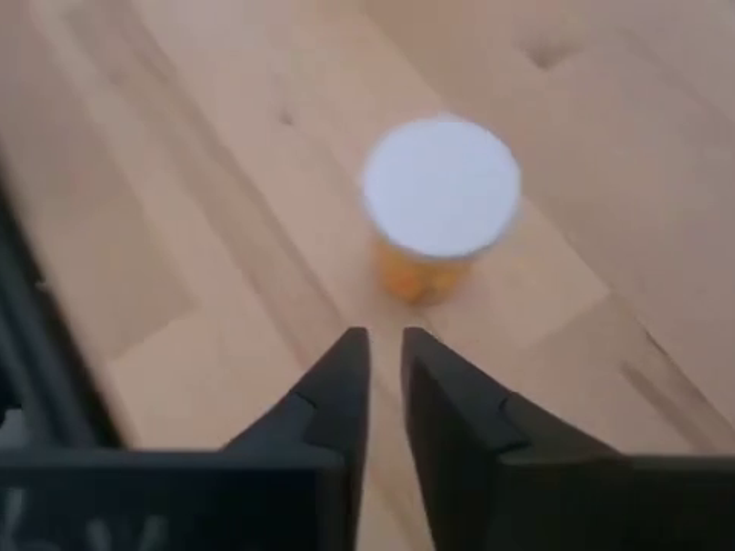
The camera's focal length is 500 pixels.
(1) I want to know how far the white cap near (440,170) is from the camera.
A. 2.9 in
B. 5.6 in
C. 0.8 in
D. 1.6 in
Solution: B. 5.6 in
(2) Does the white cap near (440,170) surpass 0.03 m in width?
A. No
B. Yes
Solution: B. Yes
